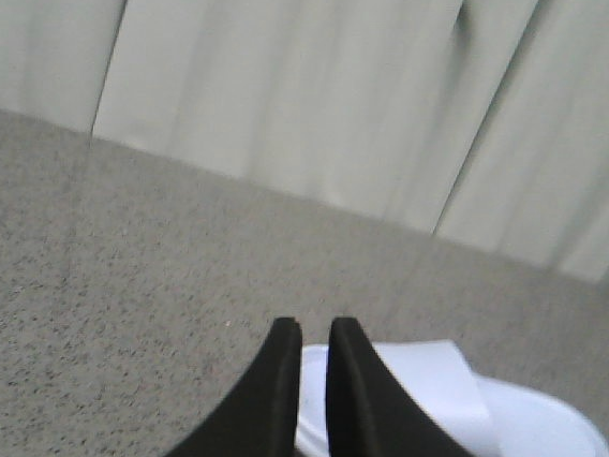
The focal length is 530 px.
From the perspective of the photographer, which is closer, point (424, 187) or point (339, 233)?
point (339, 233)

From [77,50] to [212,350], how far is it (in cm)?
38.0

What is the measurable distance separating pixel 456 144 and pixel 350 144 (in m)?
0.129

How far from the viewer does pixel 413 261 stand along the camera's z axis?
0.596 m

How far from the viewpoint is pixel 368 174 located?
649 millimetres

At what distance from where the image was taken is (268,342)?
0.325 feet

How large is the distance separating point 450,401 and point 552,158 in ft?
1.470

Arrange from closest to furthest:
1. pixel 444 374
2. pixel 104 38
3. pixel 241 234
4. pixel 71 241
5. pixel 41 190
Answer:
pixel 444 374, pixel 71 241, pixel 41 190, pixel 241 234, pixel 104 38

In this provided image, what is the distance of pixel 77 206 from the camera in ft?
1.520

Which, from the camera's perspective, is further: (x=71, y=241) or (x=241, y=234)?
(x=241, y=234)

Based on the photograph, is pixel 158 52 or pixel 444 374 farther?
pixel 158 52

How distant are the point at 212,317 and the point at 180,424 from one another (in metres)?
0.100

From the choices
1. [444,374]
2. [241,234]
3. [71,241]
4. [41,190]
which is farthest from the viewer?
[241,234]

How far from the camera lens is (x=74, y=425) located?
11.19 inches

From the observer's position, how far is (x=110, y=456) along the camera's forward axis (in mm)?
276

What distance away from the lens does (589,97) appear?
620 millimetres

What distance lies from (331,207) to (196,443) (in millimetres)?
586

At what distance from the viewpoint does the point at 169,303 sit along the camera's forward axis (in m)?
0.393

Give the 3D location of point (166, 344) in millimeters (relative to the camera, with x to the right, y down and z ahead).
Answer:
(-90, 76, 355)

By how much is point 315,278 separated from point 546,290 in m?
0.331

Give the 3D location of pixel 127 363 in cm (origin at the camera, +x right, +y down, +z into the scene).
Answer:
(-10.8, 8.2, 33.1)

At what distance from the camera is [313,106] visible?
608 millimetres

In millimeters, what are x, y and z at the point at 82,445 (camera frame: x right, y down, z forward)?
(-111, 108, 275)
